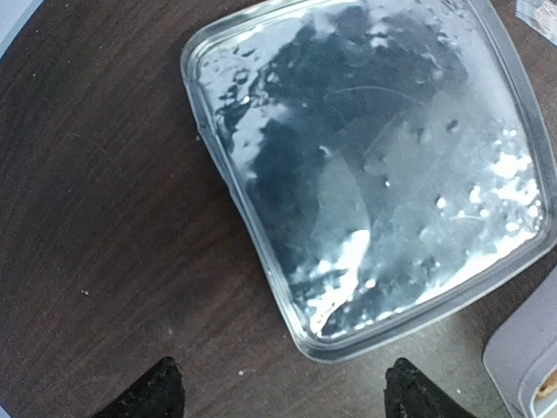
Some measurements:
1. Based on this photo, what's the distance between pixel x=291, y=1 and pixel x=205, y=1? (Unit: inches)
1.9 in.
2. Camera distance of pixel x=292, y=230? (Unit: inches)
6.1 in.
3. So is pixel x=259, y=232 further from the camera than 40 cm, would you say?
No.
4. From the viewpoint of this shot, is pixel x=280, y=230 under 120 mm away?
No.
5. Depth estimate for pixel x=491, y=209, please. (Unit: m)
0.150 m.
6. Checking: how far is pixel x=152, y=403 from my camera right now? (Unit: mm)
69 mm.
